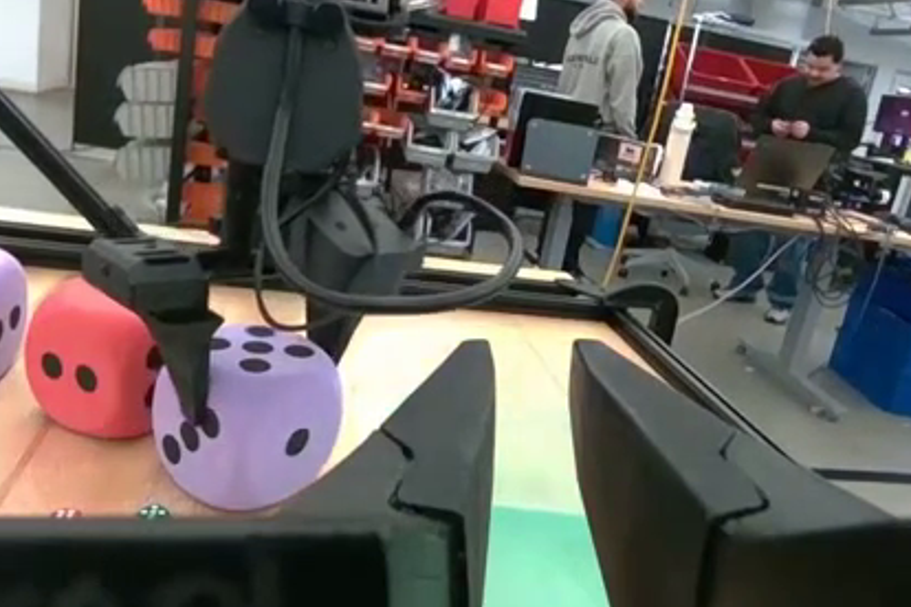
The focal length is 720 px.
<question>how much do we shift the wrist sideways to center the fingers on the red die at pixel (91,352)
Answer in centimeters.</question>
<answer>left: 22.6 cm</answer>
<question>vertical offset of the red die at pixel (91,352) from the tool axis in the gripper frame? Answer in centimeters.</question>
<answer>down: 14.7 cm</answer>
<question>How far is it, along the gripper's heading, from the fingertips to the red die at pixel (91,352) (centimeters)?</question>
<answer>27.4 cm</answer>
